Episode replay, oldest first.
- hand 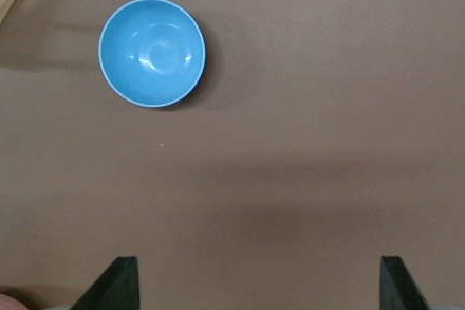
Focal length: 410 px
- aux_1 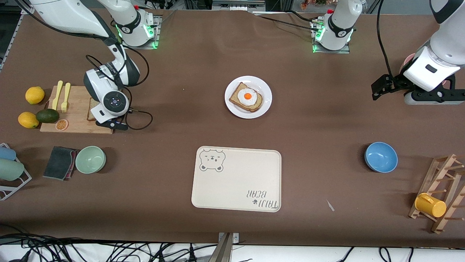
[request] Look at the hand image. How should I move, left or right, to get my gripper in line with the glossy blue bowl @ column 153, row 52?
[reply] Left
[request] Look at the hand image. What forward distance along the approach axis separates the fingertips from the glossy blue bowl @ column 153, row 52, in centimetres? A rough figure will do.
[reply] About 39 cm
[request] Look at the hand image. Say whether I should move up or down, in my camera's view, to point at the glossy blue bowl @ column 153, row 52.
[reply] Up
